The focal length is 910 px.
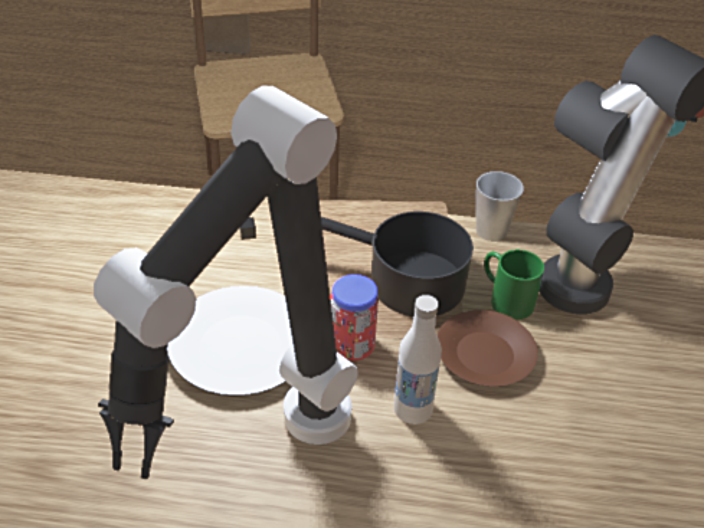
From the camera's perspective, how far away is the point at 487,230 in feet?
5.509

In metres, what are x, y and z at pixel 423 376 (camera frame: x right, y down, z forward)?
(0.103, 0.160, 1.310)

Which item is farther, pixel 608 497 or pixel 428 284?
pixel 428 284

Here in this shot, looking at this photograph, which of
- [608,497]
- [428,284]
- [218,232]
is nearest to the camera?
[218,232]

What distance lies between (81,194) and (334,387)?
2.484 ft

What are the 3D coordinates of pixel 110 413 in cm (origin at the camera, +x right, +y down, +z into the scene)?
(-27.5, 17.0, 102.7)

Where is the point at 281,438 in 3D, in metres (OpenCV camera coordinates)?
(-0.105, 0.260, 1.358)

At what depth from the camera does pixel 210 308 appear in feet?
5.008

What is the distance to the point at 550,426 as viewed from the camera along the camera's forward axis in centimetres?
139.3

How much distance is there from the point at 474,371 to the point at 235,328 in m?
0.396

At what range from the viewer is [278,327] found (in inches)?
59.52

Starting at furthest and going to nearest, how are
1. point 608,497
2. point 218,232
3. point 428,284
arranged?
point 428,284 → point 608,497 → point 218,232

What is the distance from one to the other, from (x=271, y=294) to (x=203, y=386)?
22.3 cm

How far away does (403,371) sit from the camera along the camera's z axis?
1320 mm

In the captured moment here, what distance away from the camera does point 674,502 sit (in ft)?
4.283

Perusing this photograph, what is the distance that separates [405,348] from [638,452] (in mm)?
386

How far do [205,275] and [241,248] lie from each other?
9.4 cm

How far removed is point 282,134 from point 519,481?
0.667 meters

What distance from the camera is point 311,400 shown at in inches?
50.84

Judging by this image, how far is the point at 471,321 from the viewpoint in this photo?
5.014ft

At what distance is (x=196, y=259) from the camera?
3.168 feet

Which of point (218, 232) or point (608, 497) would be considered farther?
point (608, 497)
